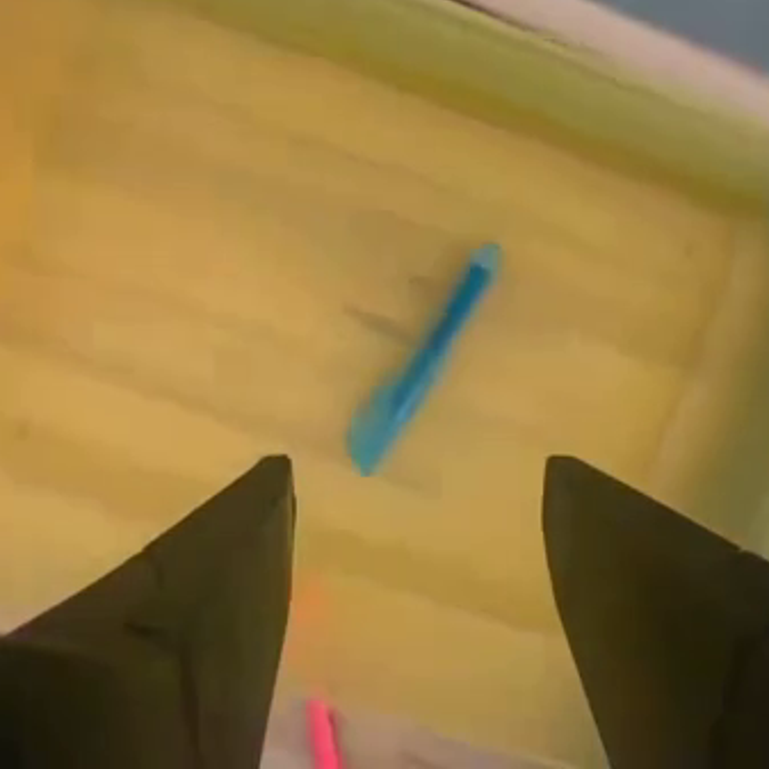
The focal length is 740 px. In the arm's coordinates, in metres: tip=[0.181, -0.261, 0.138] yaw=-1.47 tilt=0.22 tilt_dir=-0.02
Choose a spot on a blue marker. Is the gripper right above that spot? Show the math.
Blue marker: pixel (423, 389)
Where the gripper would land: (371, 354)
Error right in the image ≈ 0.018 m
Error up in the image ≈ -0.011 m
Image right, in the arm's axes = (cos(yaw), sin(yaw)) = (cos(-1.47), sin(-1.47)) = (0.101, -0.995)
Image up, in the arm's axes = (-sin(yaw), cos(yaw)) = (0.995, 0.101)
Move = error right · image right + error up · image up = 0.018 · (0.101, -0.995) + (-0.011) · (0.995, 0.101) = (-0.009, -0.019) m
New position = tip + move = (0.181, -0.261) + (-0.009, -0.019) = (0.172, -0.280) m
Distance to move = √((-0.009)² + (-0.019)²) = 0.021 m
Lined up (within 0.02 m)? 0.021 ≥ 0.02, so no
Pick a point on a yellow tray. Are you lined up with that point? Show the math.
Yellow tray: pixel (87, 405)
Where the gripper would land: (371, 354)
Error right in the image ≈ -0.098 m
Error up in the image ≈ -0.017 m
Image right, in the arm's axes = (cos(yaw), sin(yaw)) = (cos(-1.47), sin(-1.47)) = (0.101, -0.995)
Image up, in the arm's axes = (-sin(yaw), cos(yaw)) = (0.995, 0.101)
Move = error right · image right + error up · image up = -0.098 · (0.101, -0.995) + (-0.017) · (0.995, 0.101) = (-0.027, 0.096) m
New position = tip + move = (0.181, -0.261) + (-0.027, 0.096) = (0.154, -0.165) m
Distance to move = √((-0.027)² + 0.096²) = 0.100 m
Lined up (within 0.02 m)? 0.100 ≥ 0.02, so no
